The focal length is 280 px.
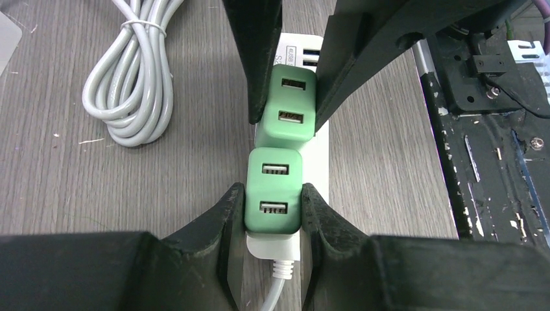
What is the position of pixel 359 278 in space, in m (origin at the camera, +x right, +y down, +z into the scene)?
(0.014, 0.020, 0.046)

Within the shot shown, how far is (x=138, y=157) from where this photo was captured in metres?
0.20

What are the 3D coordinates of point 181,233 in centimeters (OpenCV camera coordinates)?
(-2.7, 2.2, 8.1)

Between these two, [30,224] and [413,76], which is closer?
[30,224]

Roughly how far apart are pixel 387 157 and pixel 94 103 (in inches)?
8.38

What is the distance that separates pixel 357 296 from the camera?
4.8 centimetres

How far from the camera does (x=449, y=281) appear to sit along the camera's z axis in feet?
0.10

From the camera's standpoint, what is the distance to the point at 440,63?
242 mm

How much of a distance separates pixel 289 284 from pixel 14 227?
183 mm

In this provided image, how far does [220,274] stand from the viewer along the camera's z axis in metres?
0.08

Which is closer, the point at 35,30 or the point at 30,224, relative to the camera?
the point at 30,224

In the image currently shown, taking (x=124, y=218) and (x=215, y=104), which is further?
(x=215, y=104)

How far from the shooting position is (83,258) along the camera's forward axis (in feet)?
0.11

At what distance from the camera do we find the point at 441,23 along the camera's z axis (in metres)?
0.08

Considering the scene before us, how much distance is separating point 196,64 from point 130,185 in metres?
0.11

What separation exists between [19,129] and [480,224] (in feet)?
1.13

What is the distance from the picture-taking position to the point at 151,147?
0.668ft

